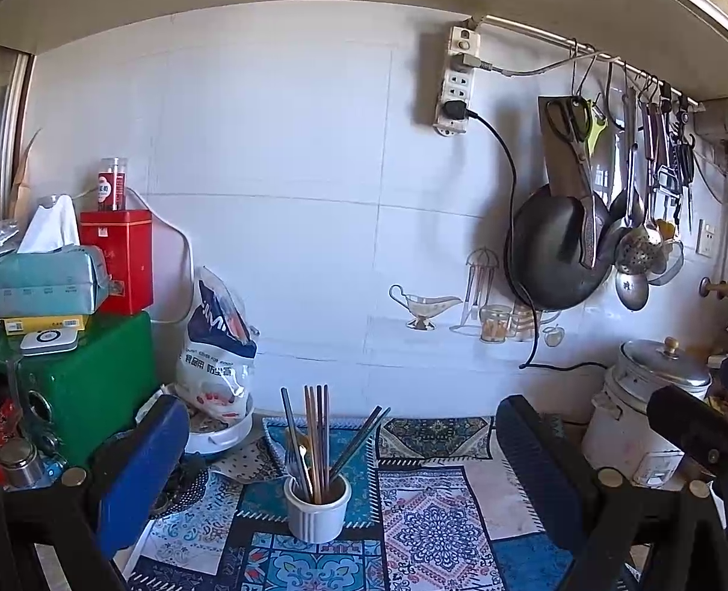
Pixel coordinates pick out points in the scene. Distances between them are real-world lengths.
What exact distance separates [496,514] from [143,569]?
0.559 m

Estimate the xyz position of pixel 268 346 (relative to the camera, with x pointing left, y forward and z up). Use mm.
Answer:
(179, 676, -96)

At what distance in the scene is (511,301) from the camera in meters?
0.657

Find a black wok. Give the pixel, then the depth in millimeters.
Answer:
[552,255], 555 millimeters

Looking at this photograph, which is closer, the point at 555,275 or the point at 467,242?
the point at 555,275

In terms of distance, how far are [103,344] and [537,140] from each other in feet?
2.663

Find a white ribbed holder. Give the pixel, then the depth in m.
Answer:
(317, 513), 0.421 m

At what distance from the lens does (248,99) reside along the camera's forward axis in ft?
1.829

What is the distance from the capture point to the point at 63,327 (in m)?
0.437

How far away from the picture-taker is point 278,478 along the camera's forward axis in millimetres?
579

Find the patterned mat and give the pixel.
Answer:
(426,537)

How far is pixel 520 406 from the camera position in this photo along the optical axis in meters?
0.102

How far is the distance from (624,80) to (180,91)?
2.822ft

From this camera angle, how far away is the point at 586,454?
62.2 centimetres

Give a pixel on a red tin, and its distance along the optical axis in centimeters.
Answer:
(119, 261), 54.2 centimeters

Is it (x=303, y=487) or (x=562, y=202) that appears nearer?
(x=303, y=487)

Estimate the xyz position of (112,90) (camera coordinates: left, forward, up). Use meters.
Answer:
(0.504, 0.534, 0.420)

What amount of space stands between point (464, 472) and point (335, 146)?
641 millimetres

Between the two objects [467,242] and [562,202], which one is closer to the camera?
[562,202]

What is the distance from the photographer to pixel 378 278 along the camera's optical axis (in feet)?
2.116

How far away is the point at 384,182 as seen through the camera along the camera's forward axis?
60.1cm

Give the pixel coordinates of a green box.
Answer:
(95, 381)
